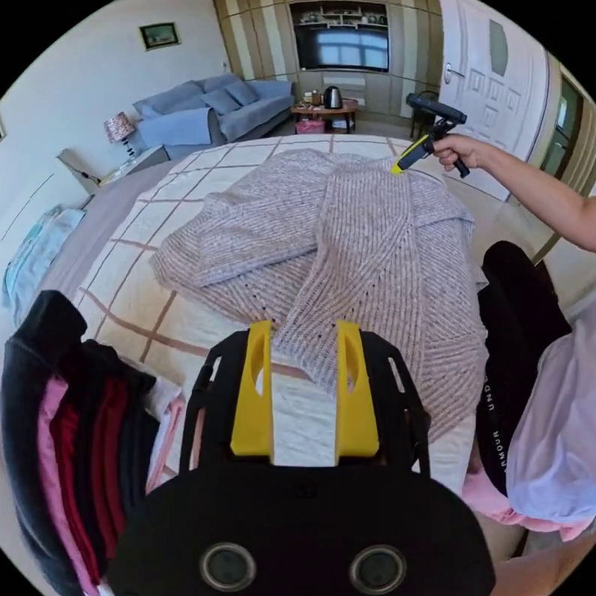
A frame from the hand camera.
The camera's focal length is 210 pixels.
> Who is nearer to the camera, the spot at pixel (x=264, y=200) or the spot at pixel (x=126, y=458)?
the spot at pixel (x=126, y=458)
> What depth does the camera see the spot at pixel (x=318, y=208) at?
39.2 cm
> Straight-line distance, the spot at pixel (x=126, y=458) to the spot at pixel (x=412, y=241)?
53.0 cm
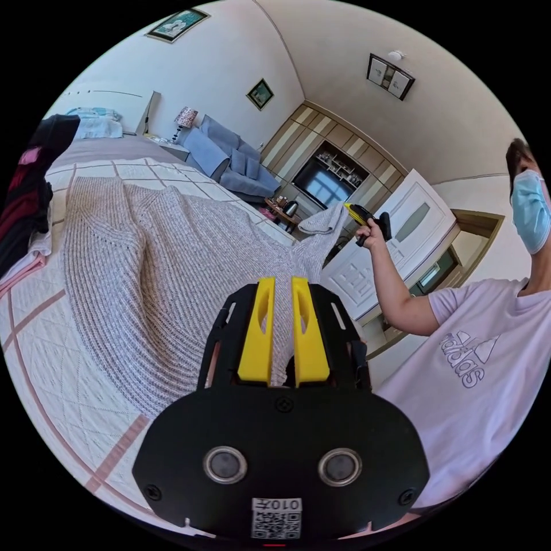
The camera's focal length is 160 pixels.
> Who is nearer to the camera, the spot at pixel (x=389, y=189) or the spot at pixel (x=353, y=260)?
the spot at pixel (x=353, y=260)
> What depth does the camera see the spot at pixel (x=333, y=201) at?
336.2 cm
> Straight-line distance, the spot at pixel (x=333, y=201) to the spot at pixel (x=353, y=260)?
205.3 cm
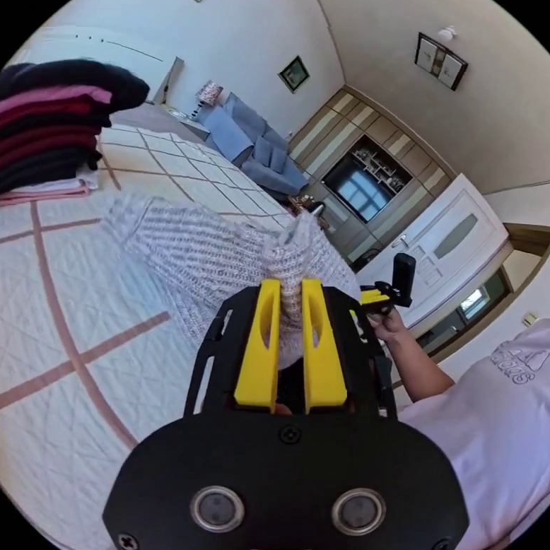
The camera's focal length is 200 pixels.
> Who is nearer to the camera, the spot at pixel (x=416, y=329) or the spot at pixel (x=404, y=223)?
the spot at pixel (x=416, y=329)
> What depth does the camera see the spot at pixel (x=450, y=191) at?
155.6 cm
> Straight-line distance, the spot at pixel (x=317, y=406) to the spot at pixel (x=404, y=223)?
419.1 cm
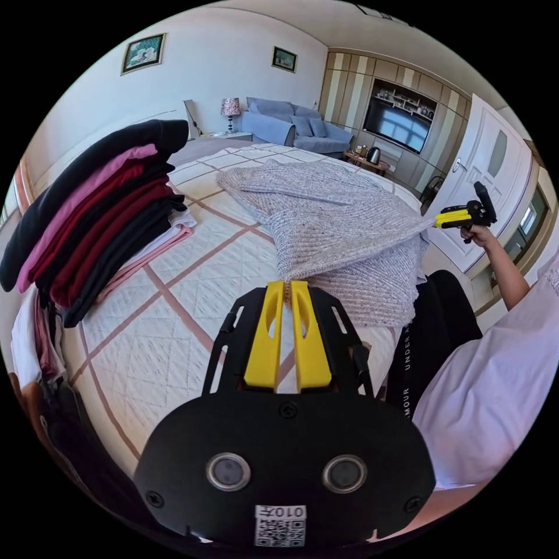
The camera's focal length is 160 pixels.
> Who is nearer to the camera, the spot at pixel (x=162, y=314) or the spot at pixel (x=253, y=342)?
the spot at pixel (x=253, y=342)
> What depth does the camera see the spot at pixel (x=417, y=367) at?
27.2 cm
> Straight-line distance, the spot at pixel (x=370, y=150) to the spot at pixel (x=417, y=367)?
252.3 cm
